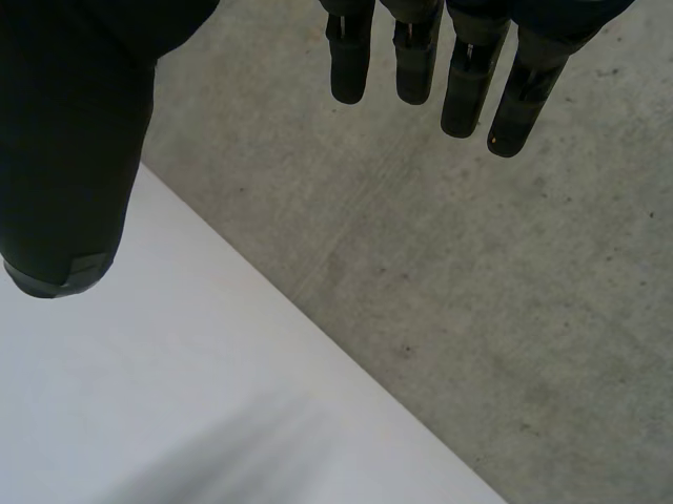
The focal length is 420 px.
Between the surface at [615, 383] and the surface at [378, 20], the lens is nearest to the surface at [615, 383].
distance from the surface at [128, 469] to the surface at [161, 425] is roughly 5.1 centimeters
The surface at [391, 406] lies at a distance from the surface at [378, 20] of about 63.0 centimeters.
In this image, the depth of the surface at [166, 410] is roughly 37.3 centimeters.
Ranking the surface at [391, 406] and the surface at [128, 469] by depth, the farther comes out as the surface at [391, 406].
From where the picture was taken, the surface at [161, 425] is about 35.7 centimeters away.
